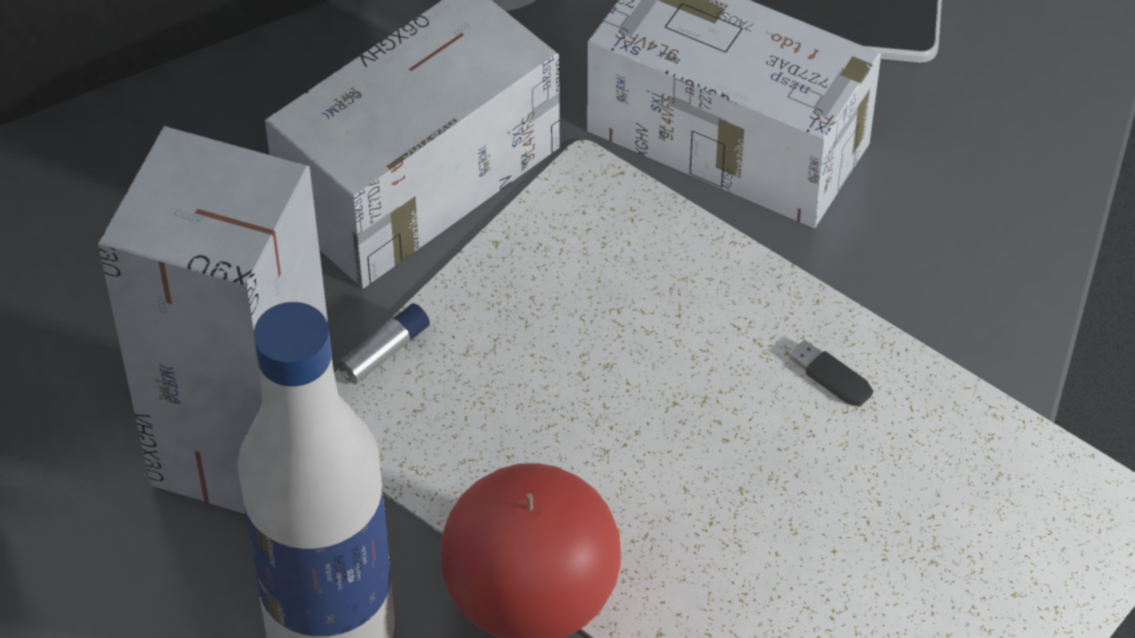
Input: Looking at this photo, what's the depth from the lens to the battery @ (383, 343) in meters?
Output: 1.41 m
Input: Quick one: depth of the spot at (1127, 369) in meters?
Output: 2.40 m
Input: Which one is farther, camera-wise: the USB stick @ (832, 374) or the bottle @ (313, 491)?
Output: the USB stick
